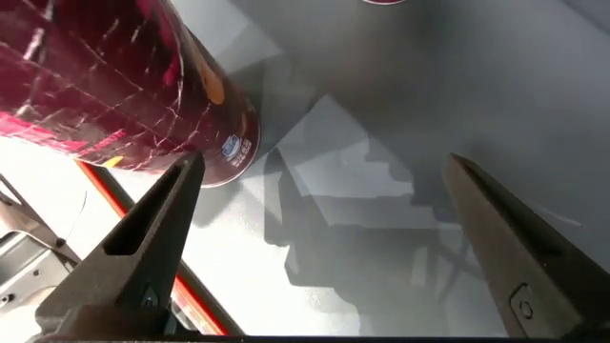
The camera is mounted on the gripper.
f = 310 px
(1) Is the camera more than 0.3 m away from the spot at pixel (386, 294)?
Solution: no
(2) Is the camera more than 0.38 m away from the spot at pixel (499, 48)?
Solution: no
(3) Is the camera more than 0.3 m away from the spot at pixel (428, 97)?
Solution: no
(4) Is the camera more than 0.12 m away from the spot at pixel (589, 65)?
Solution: yes
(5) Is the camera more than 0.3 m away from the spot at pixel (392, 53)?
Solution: no
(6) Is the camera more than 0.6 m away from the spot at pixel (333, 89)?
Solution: no
